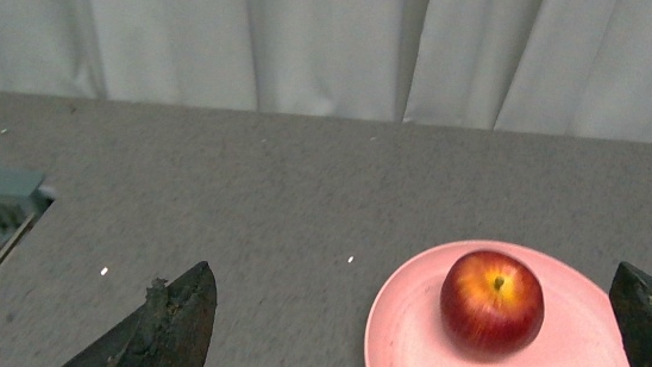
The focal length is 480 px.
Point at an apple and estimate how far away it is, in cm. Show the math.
Location: (490, 297)
Opposite edges: (492, 250), (492, 356)
Span in pixels = 356 - 250 = 106 px
Physical span ≈ 7.8 cm
Distance = focal length · physical span / span in pixels = 480 · 7.8 / 106 = 35.3 cm
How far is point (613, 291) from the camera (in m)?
0.099
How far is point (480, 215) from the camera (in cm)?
52.2
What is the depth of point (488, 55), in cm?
58.8
